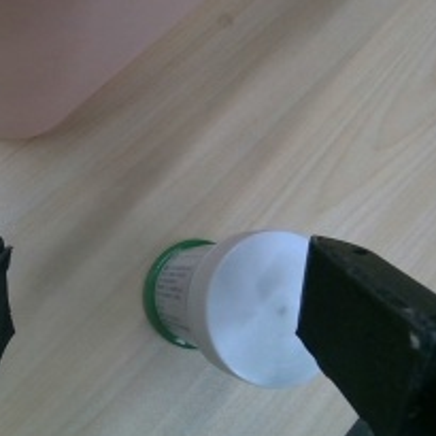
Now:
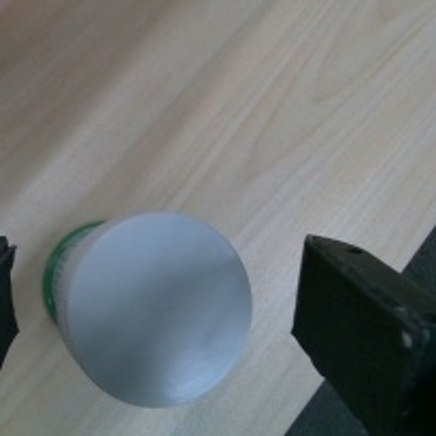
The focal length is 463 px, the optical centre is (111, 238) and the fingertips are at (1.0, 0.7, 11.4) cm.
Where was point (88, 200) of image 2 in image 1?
[184, 221]
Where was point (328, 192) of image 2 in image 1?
[385, 228]
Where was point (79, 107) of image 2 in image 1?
[182, 142]
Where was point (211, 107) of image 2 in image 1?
[290, 149]
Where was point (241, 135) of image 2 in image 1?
[313, 174]
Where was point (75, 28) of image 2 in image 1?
[183, 77]
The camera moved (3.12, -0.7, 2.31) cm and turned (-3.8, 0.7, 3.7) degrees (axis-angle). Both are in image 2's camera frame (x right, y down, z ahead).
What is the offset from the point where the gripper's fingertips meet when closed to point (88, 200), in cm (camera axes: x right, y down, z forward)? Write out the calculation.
In image 1: (184, 221)
Lens distortion: small
Corrected for the turn = (184, 221) rotated by (3.8, -0.7, -3.7) degrees = (176, 186)
Parallax in x = 176 - 88 = 88 px
Pixels from centre = 176 - 111 = 65 px
Depth = (focal length · move right - pixels from centre · move ahead) / parallax = (463 · 3.12 - 65 · 2.31) / 88 = (1444.56 - 150.15) / 88 = 1294.41 / 88 = 14.7 cm
Right of the camera = (x - centre x) · depth / focal length = (88 - 111) · 14.7 / 463 = -0.7 cm
Down from the camera = (y - centre y) · depth / focal length = (200 - 238) · 14.7 / 463 = -1.2 cm
Offset = (right, down, depth) - fingertips = (-0.7, -1.2, 14.7) - (1.0, 0.7, 11.4) = (-1.7, -1.9, 3.3) cm
Between the fingers? no
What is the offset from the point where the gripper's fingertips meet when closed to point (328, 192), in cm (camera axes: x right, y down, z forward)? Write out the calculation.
In image 1: (385, 228)
Lens distortion: small
Corrected for the turn = (385, 228) rotated by (3.8, -0.7, -3.7) degrees = (377, 180)
Parallax in x = 377 - 328 = 49 px
Pixels from centre = 377 - 111 = 266 px
Depth = (focal length · move right - pixels from centre · move ahead) / parallax = (463 · 3.12 - 266 · 2.31) / 49 = (1444.56 - 614.46) / 49 = 830.1 / 49 = 16.9 cm
Right of the camera = (x - centre x) · depth / focal length = (328 - 111) · 16.9 / 463 = 7.9 cm
Down from the camera = (y - centre y) · depth / focal length = (192 - 238) · 16.9 / 463 = -1.7 cm
Offset = (right, down, depth) - fingertips = (7.9, -1.7, 16.9) - (1.0, 0.7, 11.4) = (6.9, -2.4, 5.5) cm
Between the fingers? no
